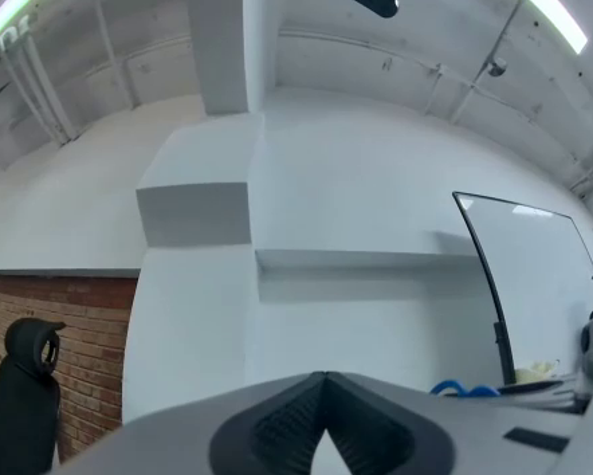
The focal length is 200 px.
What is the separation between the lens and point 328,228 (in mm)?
773

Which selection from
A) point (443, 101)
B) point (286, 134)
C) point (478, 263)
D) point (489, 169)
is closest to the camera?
point (478, 263)

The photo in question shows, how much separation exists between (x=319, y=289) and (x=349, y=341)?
241 millimetres

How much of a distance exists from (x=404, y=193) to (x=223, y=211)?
82.4 cm

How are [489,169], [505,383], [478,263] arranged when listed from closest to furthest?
[505,383], [478,263], [489,169]

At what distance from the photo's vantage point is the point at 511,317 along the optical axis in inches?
16.54

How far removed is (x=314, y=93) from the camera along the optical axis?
159.6 centimetres

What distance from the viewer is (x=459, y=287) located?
803 mm

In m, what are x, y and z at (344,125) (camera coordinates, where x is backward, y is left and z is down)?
(-1.275, -0.295, -0.758)

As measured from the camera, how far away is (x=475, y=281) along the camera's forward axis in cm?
82.5

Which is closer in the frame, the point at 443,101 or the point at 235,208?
the point at 235,208

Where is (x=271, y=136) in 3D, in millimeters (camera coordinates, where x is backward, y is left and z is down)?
(-1138, 150, -580)

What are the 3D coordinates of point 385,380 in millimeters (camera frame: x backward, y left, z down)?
(-585, -322, 529)

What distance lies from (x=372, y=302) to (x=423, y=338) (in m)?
0.278

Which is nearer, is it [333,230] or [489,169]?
[333,230]

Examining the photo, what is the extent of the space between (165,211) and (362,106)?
1.629m

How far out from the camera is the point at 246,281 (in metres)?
0.622

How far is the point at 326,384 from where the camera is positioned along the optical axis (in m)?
0.089

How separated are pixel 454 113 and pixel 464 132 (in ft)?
0.746

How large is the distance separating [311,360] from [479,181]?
162.3 cm

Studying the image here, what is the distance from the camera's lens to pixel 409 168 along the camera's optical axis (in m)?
1.066

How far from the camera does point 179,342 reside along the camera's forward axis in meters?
0.511

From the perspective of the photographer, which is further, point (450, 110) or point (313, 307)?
point (450, 110)
